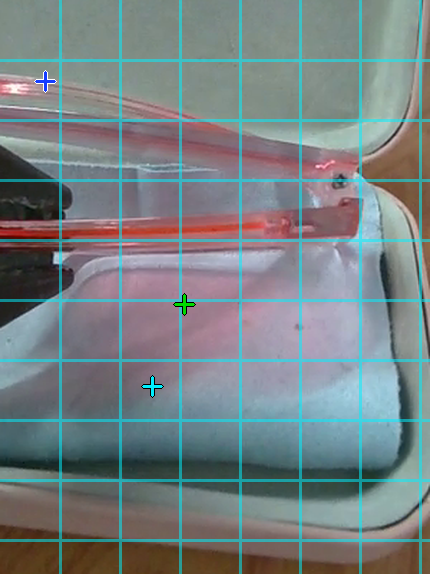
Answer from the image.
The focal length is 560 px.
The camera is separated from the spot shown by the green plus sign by 111 mm.
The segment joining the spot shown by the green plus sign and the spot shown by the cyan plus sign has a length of 17 mm.
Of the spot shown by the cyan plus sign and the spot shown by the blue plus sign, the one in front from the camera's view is the spot shown by the cyan plus sign.
